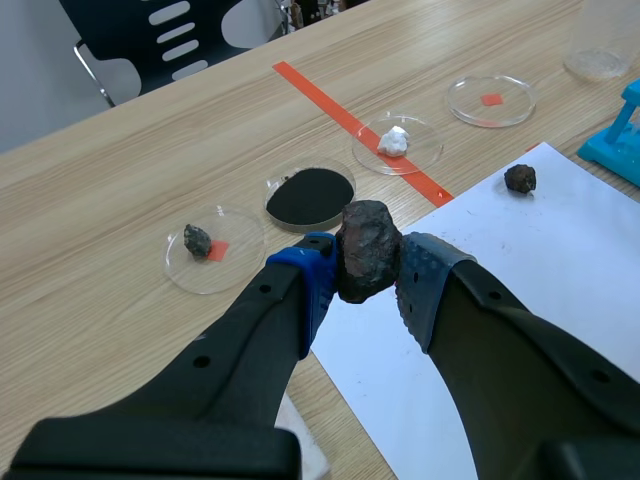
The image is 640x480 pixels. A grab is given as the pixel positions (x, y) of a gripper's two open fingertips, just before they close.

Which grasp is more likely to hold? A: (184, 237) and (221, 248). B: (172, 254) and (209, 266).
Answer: A

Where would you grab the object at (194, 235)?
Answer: [[179, 247], [222, 243]]

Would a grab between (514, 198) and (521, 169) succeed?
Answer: Yes

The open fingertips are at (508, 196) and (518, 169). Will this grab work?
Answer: Yes

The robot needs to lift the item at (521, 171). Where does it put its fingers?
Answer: [[494, 173], [541, 197]]

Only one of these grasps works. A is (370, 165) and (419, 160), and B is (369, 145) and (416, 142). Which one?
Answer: B

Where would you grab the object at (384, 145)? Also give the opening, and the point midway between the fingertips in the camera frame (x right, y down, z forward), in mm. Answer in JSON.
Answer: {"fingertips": [[368, 144], [417, 145]], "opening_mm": 48, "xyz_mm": [69, -103, 394]}

